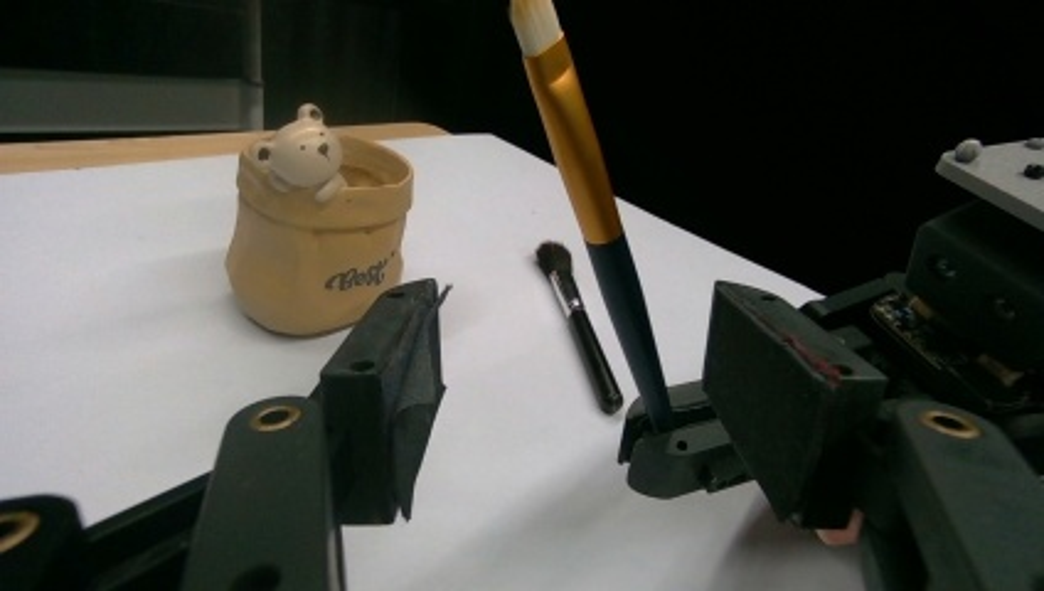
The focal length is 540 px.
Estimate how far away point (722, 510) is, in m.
0.23
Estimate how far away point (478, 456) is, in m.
0.22
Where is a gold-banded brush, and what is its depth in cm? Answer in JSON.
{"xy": [579, 185], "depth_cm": 8.7}
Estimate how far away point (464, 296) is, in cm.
32.2
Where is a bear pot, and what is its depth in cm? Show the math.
Position in the image: (318, 232)
Edge pixels: (237, 211), (402, 235)
Size in the image = √((402 - 237)² + (235 - 211)²) = 167 px
True size ≈ 7.3 cm
Depth = focal length · true size / size in the image = 540 · 7.3 / 167 = 23.6 cm
